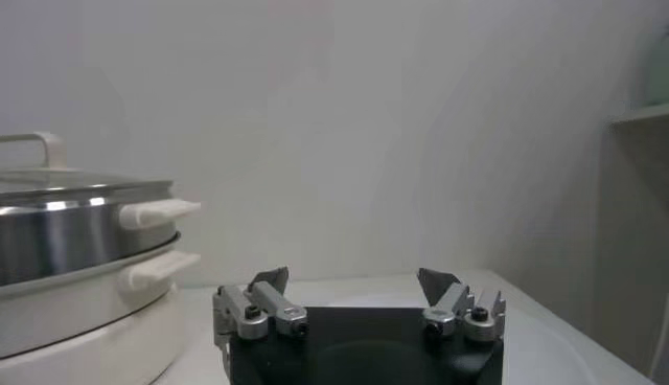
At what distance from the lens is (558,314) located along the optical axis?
739mm

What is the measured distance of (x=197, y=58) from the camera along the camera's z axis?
667 mm

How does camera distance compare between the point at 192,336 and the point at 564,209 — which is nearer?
the point at 192,336

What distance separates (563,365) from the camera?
34.1cm

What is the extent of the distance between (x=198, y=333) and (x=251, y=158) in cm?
33.5

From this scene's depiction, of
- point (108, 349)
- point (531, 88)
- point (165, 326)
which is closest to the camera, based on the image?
point (108, 349)

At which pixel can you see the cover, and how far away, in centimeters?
(63, 186), 30.3 centimeters

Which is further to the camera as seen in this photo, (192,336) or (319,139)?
(319,139)

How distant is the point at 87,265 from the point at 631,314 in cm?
98.0

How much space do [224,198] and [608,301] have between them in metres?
0.84

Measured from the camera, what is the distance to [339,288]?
0.63 meters

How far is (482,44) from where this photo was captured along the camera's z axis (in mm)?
669

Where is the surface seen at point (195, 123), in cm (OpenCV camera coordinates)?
(-28.1, -14.3, 68.1)

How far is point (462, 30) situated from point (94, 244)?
685 mm

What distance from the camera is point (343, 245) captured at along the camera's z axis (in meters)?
0.71

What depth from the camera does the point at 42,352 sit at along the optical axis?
29.1cm

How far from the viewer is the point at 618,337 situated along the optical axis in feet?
2.45

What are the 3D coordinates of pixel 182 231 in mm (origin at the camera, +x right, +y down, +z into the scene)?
(-317, 71, 702)

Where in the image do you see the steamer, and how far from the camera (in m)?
(72, 235), 0.301 m
